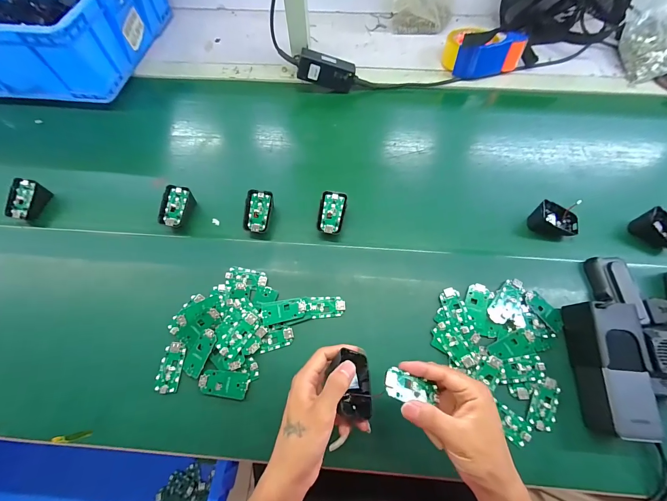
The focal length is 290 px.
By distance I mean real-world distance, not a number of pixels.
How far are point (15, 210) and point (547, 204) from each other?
88.9 cm

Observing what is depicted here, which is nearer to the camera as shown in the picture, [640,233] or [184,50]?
[640,233]

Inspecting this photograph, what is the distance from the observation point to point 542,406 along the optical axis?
1.250 feet

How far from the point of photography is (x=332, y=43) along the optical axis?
721mm

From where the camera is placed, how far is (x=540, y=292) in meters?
0.44

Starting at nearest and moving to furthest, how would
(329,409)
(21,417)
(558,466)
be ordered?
1. (329,409)
2. (558,466)
3. (21,417)

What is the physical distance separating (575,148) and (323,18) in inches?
26.73

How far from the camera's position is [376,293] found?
0.43m

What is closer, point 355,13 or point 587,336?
point 587,336

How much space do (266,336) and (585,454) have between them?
0.43 meters

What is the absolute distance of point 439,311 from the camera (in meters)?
0.43

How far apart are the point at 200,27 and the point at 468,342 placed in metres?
0.96

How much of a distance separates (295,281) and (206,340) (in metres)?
0.15

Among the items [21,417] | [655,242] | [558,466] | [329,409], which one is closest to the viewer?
[329,409]

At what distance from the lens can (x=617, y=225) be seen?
505 mm

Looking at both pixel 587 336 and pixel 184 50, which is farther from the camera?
pixel 184 50

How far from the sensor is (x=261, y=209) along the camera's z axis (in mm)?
487

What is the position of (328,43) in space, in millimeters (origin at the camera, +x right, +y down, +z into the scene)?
(-12, -506, 720)

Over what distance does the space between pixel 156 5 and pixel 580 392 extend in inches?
45.64

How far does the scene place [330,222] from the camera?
0.48 m

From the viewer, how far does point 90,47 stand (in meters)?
0.56

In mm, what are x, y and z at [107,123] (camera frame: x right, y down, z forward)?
(-552, -311, 718)

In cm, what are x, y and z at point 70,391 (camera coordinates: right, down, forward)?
(-37.1, 19.9, 41.4)
